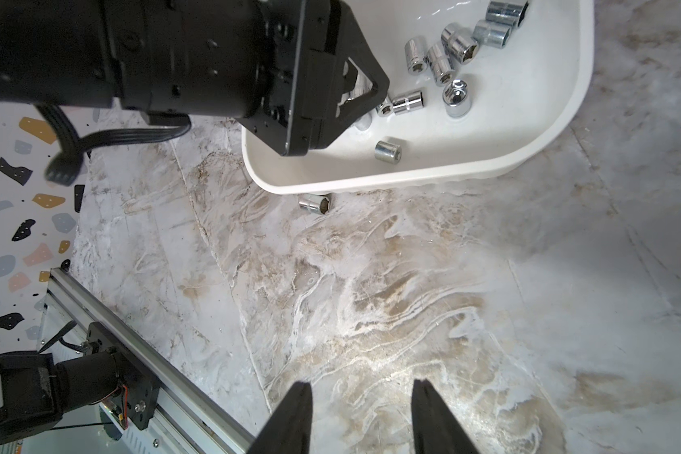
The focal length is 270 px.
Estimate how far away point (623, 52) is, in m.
0.18
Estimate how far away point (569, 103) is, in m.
0.14
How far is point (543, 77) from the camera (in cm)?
19.6
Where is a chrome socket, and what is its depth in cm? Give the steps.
Pixel: (461, 46)
Edge pixels: (443, 30), (473, 57)
Apparent span = sqrt((473 - 443)**2 + (57 - 30)**2) = 40 px
Physical span ~ 3.2 cm
Depth = focal length * physical span / apparent span = 270 * 3.2 / 40 = 21.6 cm
